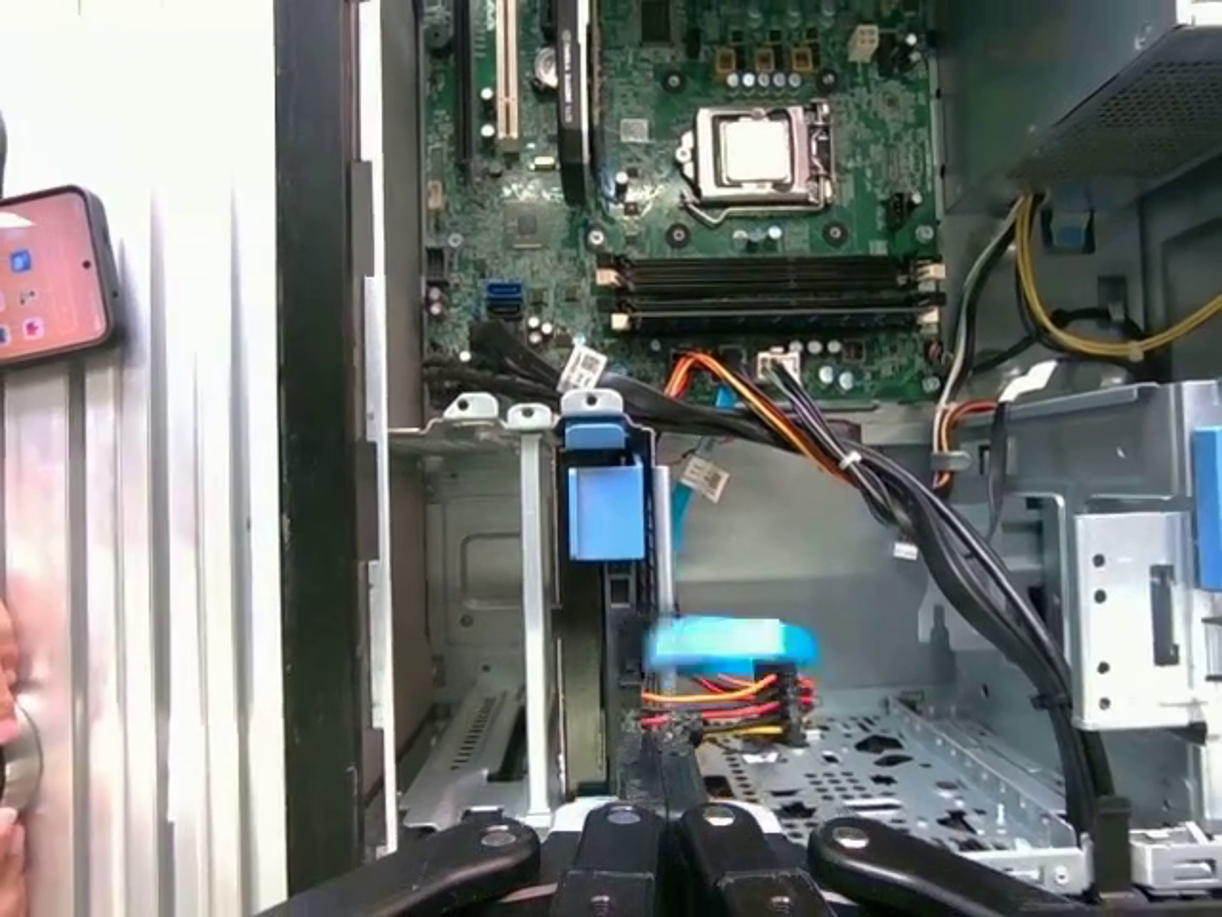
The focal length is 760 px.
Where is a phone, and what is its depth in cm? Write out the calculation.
Position in the image: (48, 268)
Endpoints: (43, 192), (63, 353)
Size in pixels = √((63 − 43)² + (353 − 192)²) = 162 px
Actual size ≈ 7.7 cm
Distance = focal length × actual size / size in pixels = 760 × 7.7 / 162 = 36.1 cm
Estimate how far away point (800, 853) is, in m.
0.10
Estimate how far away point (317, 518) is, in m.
0.19
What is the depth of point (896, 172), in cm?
36.0
